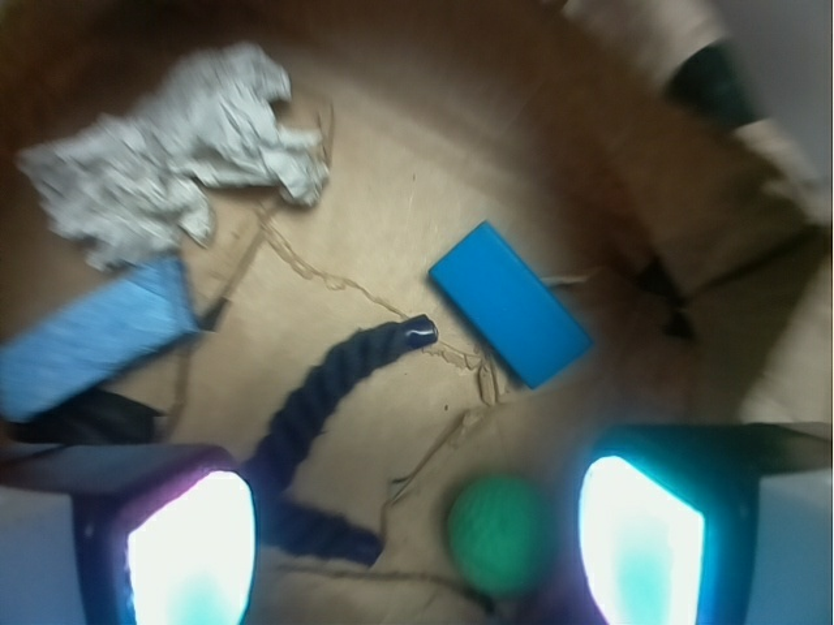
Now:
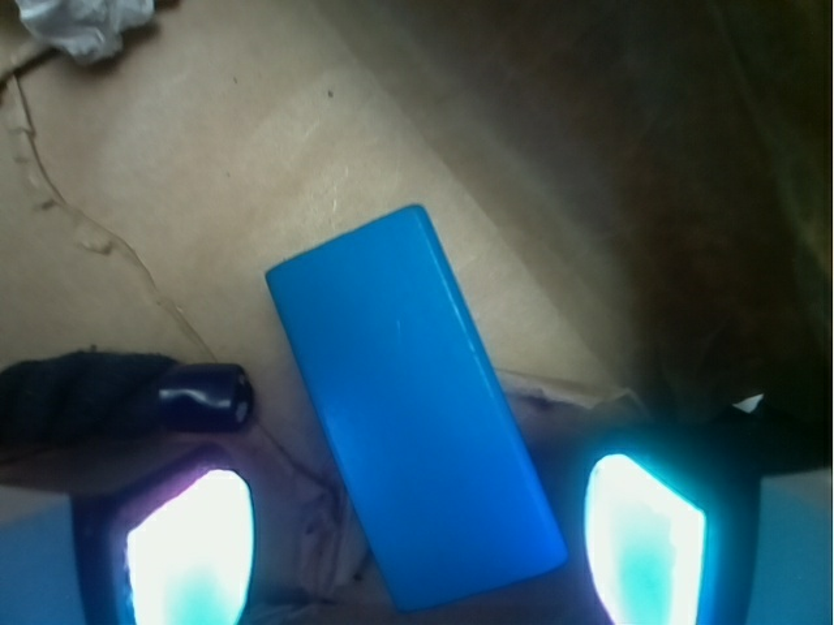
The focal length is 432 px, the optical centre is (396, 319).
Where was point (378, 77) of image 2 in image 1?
[431, 161]
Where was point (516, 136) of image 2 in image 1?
[505, 164]
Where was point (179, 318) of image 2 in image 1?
[387, 304]
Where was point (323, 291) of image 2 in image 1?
[455, 267]
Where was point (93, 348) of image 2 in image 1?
[360, 329]
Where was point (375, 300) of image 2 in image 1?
[478, 262]
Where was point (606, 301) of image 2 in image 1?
[576, 226]
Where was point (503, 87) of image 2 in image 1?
[491, 143]
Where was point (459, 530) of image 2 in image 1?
[546, 344]
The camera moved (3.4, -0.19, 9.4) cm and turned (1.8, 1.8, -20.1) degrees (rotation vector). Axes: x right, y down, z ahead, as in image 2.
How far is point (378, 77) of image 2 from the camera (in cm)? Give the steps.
Match in image 1: (431, 161)
Lens distortion: small
Corrected for the turn = (431, 161) rotated by (-1.8, -1.8, 20.1) degrees = (466, 195)
Shift in y = 195 - 77 = 118 px
Pixels from centre = 195 - 319 = -124 px
Depth = (focal length × move down - pixels from centre × move ahead) / shift = (432 × (-0.19) - (-124) × 9.4) / 118 = (-82.08 - (-1165.6)) / 118 = 1083.52 / 118 = 9.2 cm
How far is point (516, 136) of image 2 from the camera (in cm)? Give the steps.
Match in image 1: (505, 164)
Lens distortion: small
Corrected for the turn = (505, 164) rotated by (-1.8, -1.8, 20.1) degrees = (533, 224)
Shift in y = 224 - 136 = 88 px
Pixels from centre = 224 - 319 = -95 px
Depth = (focal length × move down - pixels from centre × move ahead) / shift = (432 × (-0.19) - (-95) × 9.4) / 88 = (-82.08 - (-893)) / 88 = 810.92 / 88 = 9.2 cm
